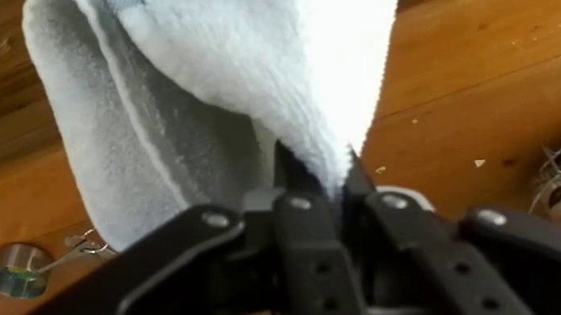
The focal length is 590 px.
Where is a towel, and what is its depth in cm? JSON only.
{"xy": [207, 48], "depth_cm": 15.7}
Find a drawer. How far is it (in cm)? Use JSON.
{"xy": [6, 129], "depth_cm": 74.1}
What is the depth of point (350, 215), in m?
0.137
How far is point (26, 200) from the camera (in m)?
0.572
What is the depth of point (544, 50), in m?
0.456
